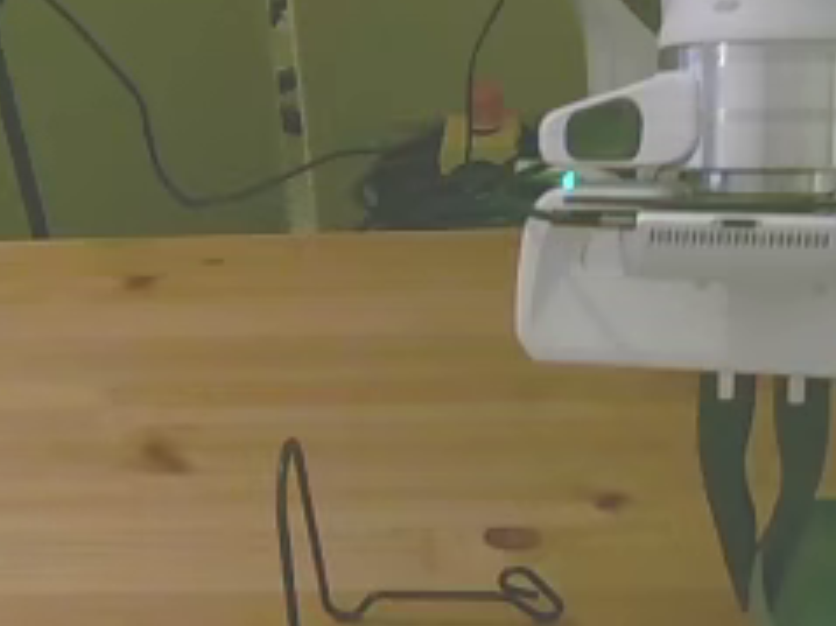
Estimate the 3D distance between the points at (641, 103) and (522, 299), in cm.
9.4
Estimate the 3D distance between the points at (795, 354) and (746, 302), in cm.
2.7
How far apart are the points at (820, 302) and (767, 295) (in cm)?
2.0
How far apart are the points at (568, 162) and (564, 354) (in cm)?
7.9
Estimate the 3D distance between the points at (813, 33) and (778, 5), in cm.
1.6
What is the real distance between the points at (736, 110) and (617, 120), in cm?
4.7
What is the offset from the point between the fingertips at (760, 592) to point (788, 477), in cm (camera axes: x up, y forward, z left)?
4.9, -2.2, -0.6
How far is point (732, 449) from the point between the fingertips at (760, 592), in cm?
6.4
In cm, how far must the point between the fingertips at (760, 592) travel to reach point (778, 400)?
8.4
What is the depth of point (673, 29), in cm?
50.8
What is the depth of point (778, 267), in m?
0.518
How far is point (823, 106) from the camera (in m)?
0.482
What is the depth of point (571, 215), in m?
0.536
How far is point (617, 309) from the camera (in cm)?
53.9
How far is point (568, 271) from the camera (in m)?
0.544
